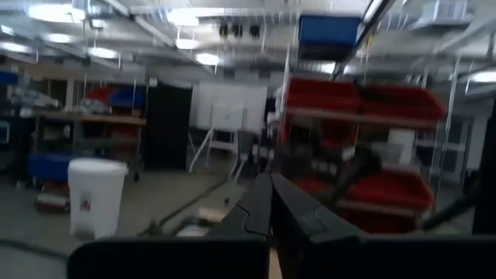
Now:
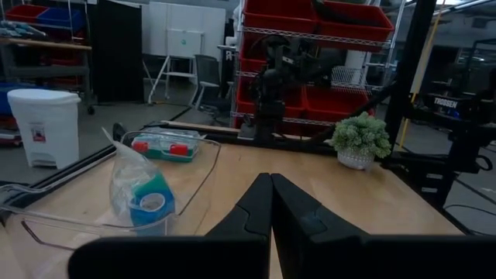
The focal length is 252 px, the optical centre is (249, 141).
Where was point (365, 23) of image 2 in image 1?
[412, 104]
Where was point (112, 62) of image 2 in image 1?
[162, 134]
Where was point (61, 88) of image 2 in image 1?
[115, 157]
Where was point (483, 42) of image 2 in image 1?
out of view
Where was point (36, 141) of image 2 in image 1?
[82, 210]
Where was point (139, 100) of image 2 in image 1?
[181, 168]
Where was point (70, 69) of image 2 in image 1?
[125, 140]
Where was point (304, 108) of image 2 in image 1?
[351, 190]
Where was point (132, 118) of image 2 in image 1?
[172, 187]
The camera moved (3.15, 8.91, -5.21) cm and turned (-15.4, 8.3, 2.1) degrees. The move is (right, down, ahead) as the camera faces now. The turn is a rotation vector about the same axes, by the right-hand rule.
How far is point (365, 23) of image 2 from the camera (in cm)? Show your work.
Match in image 1: (412, 104)
Lens distortion: small
With the camera's turn undone = (412, 104) rotated by (15.4, -8.3, -2.1) degrees = (372, 31)
Shift in y = 31 - 23 = 8 px, too small to triangulate
Estimated depth ≈ 197.2 cm
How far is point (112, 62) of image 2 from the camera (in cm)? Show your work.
Match in image 1: (162, 134)
Lens distortion: small
With the camera's turn undone = (162, 134) rotated by (15.4, -8.3, -2.1) degrees = (112, 65)
Shift in y = 65 - 62 = 3 px, too small to triangulate
Estimated depth ≈ 449.0 cm
